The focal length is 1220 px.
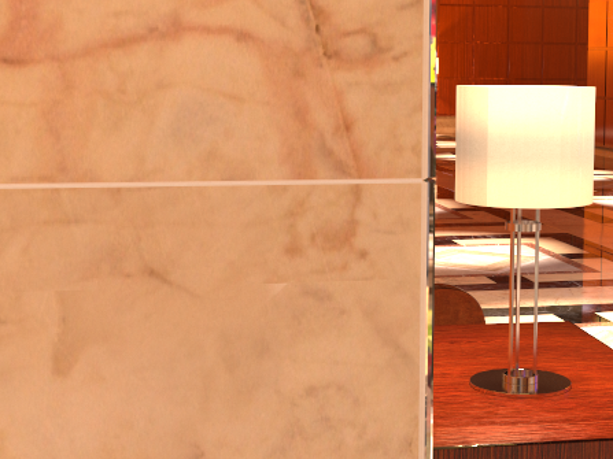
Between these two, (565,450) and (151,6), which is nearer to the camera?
(151,6)

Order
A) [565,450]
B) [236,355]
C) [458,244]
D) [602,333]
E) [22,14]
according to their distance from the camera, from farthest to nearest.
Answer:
[458,244]
[602,333]
[565,450]
[236,355]
[22,14]

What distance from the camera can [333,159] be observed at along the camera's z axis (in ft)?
4.18

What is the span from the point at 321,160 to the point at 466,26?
25.4 metres

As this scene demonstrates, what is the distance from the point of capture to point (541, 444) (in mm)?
2529

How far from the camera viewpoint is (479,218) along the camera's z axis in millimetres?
10517

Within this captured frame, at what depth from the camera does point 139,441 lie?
4.20ft

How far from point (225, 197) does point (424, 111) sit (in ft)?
0.75

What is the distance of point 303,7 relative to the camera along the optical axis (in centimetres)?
125

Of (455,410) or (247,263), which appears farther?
(455,410)

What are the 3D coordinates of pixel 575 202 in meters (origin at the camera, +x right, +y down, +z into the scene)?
(0.63, -0.06, 2.79)

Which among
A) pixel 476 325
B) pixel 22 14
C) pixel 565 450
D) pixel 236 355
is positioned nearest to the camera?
pixel 22 14

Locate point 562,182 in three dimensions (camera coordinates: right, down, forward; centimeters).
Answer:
(59, -11, 276)

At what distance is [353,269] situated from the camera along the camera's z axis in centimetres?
129

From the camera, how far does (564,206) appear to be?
277 centimetres

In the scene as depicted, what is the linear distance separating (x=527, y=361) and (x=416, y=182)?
203cm

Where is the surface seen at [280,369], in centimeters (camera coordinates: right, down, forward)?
(-3, 15, 130)

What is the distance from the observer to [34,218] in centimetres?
124

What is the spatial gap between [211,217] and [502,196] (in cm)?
161

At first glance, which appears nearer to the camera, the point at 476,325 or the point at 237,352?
the point at 237,352

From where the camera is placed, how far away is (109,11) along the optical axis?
1.22 metres

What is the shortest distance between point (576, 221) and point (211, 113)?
370 inches

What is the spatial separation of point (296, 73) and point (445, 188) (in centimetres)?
1196
